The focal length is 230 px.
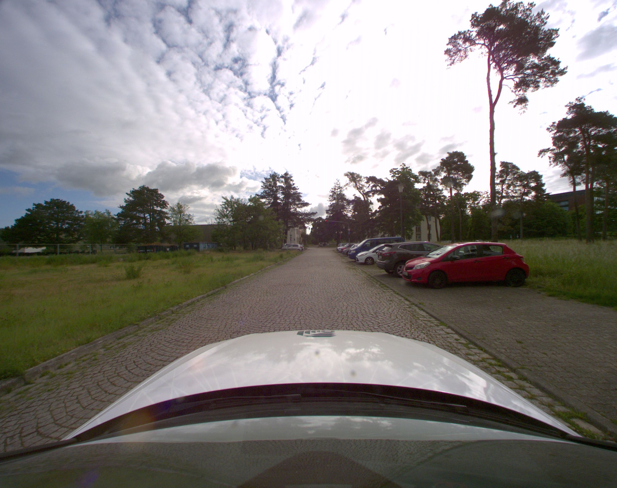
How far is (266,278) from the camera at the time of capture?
10.8 m

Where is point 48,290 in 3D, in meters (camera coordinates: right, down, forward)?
(-9.58, 1.69, 8.37)

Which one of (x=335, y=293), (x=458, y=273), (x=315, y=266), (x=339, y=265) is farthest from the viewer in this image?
(x=339, y=265)

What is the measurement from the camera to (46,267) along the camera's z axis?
17.3 meters

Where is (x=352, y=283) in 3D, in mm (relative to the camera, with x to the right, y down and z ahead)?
(1476, 1516, 8587)

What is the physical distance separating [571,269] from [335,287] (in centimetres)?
711

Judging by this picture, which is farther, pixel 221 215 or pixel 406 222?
pixel 406 222

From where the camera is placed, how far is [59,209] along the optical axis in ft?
233

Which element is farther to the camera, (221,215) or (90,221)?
(90,221)

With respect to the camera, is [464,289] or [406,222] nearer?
[464,289]

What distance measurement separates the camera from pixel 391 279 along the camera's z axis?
973cm

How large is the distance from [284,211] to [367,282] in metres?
51.3

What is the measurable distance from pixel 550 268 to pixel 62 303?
599 inches

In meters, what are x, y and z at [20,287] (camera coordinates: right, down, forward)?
(-12.08, 1.82, 9.53)

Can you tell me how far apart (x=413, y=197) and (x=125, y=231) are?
7400 cm

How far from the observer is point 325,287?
8025 millimetres

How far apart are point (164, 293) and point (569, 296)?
1123 cm

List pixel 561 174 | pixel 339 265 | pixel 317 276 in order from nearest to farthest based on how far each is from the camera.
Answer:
pixel 317 276 → pixel 339 265 → pixel 561 174

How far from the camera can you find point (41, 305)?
19.2 feet

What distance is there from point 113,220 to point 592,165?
3739 inches

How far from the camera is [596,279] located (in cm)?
607

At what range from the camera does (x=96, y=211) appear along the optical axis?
6819 centimetres

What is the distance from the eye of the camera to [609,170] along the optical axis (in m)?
34.6
